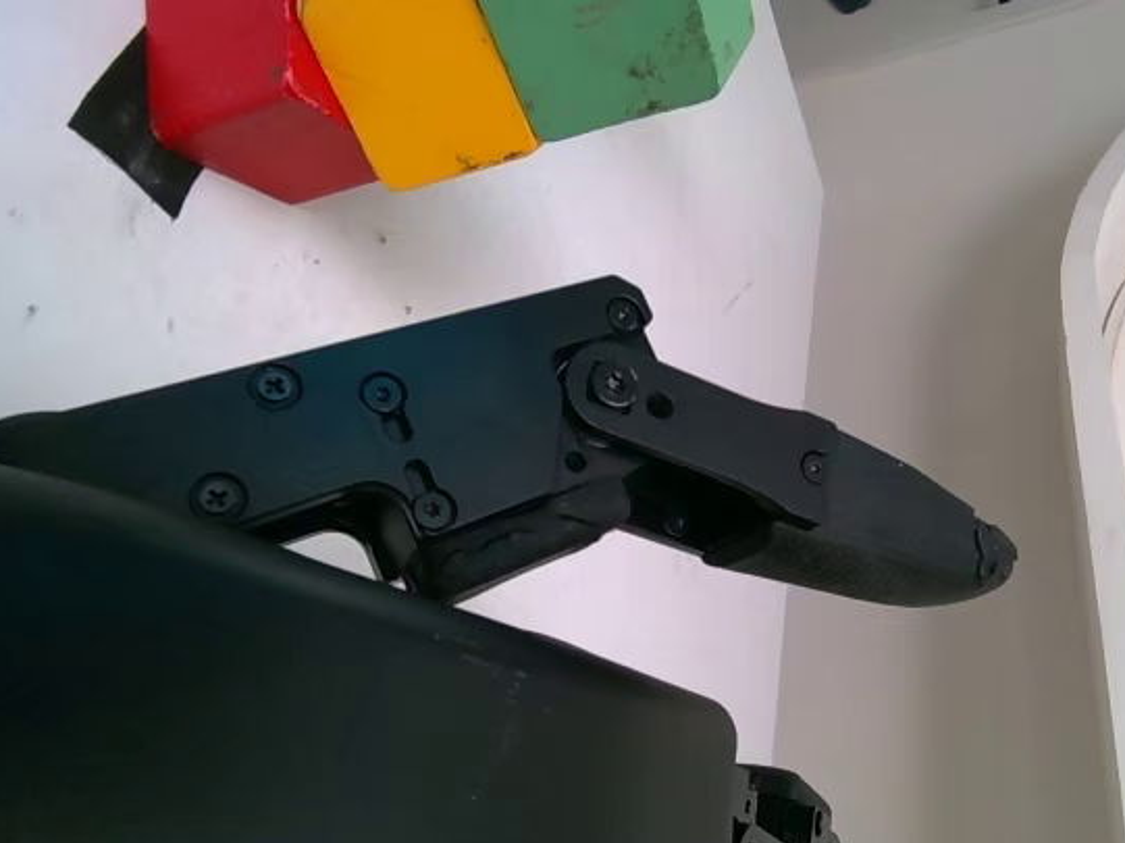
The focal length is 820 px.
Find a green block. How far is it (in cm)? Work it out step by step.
Pixel: (593, 63)
Opposite edges: (510, 70), (730, 70)
Apparent span = 730 - 510 = 220 px
Actual span ≈ 5.1 cm
Depth = focal length × actual span / apparent span = 820 × 5.1 / 220 = 19.0 cm
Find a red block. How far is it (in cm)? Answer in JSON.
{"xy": [242, 94], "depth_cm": 19.6}
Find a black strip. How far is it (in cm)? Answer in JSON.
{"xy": [111, 119], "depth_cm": 20.1}
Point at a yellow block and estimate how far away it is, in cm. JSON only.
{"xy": [416, 73], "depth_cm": 19.3}
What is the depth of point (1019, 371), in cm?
79.4
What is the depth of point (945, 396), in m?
0.813
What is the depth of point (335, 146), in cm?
21.5
